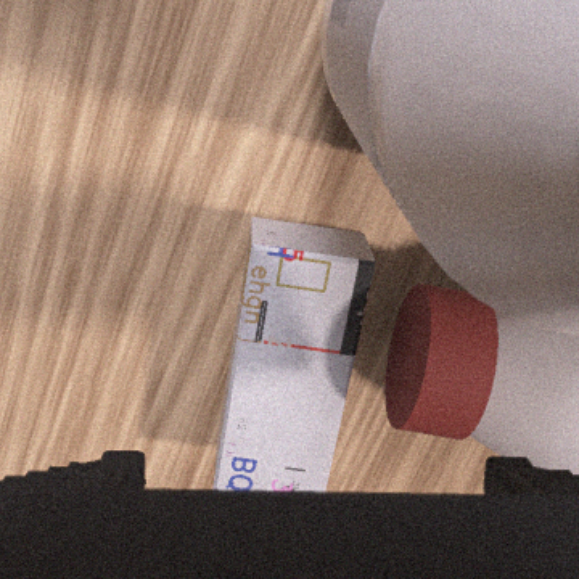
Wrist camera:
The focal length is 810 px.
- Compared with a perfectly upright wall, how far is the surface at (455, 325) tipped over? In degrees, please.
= 37
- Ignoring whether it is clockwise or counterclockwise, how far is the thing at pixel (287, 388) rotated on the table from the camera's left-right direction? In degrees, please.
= 80
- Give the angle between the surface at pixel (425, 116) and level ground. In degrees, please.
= 60
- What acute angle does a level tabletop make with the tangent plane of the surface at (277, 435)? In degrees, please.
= 0
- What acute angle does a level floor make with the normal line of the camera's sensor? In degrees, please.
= 69
